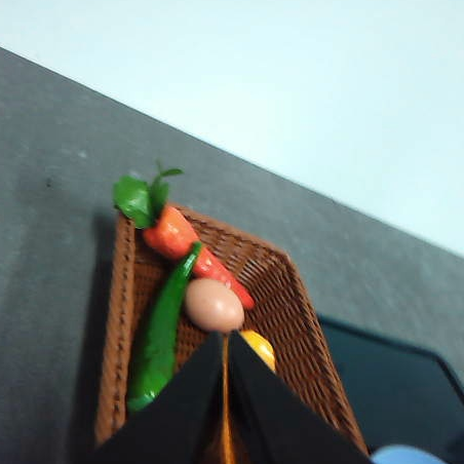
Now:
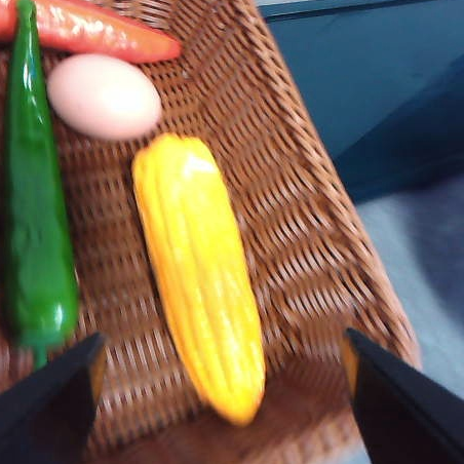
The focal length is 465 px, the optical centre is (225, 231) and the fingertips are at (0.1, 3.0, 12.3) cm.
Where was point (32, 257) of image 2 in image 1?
[158, 359]
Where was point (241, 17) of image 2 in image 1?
[299, 297]
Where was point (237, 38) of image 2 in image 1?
[293, 307]
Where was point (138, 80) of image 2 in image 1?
[236, 302]
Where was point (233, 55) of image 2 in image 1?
[288, 316]
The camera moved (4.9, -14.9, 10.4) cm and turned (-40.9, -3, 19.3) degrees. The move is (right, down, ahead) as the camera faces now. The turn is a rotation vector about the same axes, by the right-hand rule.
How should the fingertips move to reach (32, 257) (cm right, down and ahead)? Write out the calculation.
In image 1: (158, 359)
Lens distortion: small
With the camera's turn undone = (158, 359) rotated by (40.9, 3, -19.3) degrees = (169, 29)
Parallax in y = 29 - 257 = -228 px
Pixels from centre = 29 - 231 = -202 px
Depth = (focal length * move down - pixels from centre * move ahead) / parallax = (465 * (-14.9) - (-202) * 10.4) / (-228) = (-6928.5 - (-2100.8)) / (-228) = -4827.7 / (-228) = 21.2 cm
Right of the camera = (x - centre x) * depth / focal length = (32 - 225) * 21.2 / 465 = -8.8 cm
Down from the camera = (y - centre y) * depth / focal length = (257 - 231) * 21.2 / 465 = 1.2 cm
Offset = (right, down, depth) - fingertips = (-8.8, 1.2, 21.2) - (0.1, 3.0, 12.3) = (-8.9, -1.8, 8.9) cm
Between the fingers? no
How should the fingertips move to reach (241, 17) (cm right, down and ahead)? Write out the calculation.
In image 1: (299, 297)
Lens distortion: small
With the camera's turn undone = (299, 297) rotated by (40.9, 3, -19.3) degrees = (298, -106)
Parallax in y = -106 - 17 = -123 px
Pixels from centre = -106 - 231 = -337 px
Depth = (focal length * move down - pixels from centre * move ahead) / parallax = (465 * (-14.9) - (-337) * 10.4) / (-123) = (-6928.5 - (-3504.8)) / (-123) = -3423.7 / (-123) = 27.8 cm
Right of the camera = (x - centre x) * depth / focal length = (241 - 225) * 27.8 / 465 = 1.0 cm
Down from the camera = (y - centre y) * depth / focal length = (17 - 231) * 27.8 / 465 = -12.8 cm
Offset = (right, down, depth) - fingertips = (1.0, -12.8, 27.8) - (0.1, 3.0, 12.3) = (0.9, -15.8, 15.5) cm
Between the fingers? no
